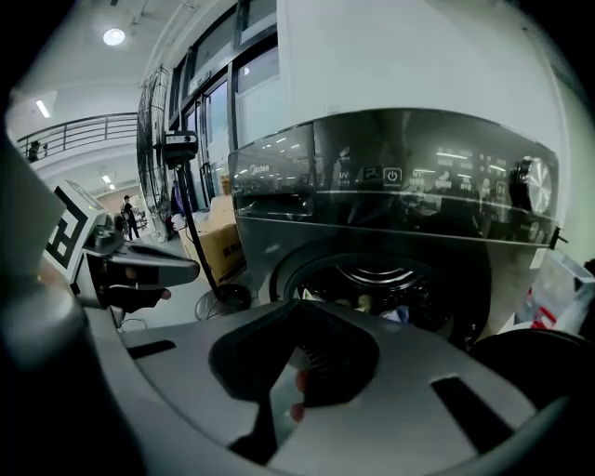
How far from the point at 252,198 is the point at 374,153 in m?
0.204

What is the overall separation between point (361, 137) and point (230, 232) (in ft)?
3.883

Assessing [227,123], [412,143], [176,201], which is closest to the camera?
[412,143]

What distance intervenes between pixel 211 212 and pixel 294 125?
4.928ft

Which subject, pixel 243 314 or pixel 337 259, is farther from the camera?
pixel 337 259

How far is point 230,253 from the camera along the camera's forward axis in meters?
1.118

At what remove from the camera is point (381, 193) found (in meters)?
0.133

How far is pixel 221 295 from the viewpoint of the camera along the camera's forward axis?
893 mm

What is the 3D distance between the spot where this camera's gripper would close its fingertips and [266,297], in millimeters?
290

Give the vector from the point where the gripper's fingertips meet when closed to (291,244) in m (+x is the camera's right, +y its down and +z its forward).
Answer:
(-0.009, -0.033, 0.115)

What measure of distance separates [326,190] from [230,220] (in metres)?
1.219

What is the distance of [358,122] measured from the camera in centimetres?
12.1

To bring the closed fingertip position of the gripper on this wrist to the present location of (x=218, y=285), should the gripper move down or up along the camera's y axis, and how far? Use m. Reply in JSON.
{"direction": "down", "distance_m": 0.398}

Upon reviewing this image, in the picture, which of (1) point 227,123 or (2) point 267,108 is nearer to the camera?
(2) point 267,108

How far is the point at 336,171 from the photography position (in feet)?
0.495

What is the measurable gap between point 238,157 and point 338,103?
2.803 feet

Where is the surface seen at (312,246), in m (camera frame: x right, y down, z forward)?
(0.017, 0.022, 0.206)

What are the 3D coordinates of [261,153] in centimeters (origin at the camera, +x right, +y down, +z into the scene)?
(-6.2, -12.2, 20.0)

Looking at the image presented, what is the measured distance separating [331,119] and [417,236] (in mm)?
162

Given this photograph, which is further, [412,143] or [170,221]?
[170,221]

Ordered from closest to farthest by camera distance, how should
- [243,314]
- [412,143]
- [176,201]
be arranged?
[243,314]
[412,143]
[176,201]

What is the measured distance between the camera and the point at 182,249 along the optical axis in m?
1.829

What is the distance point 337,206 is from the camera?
0.163 metres

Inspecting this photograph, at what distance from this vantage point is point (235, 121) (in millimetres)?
1407

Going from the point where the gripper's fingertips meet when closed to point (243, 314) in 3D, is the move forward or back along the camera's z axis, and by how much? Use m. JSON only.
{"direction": "back", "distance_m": 0.031}

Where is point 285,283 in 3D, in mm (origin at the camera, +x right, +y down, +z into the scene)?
(-33, 110, 288)

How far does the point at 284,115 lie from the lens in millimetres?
845
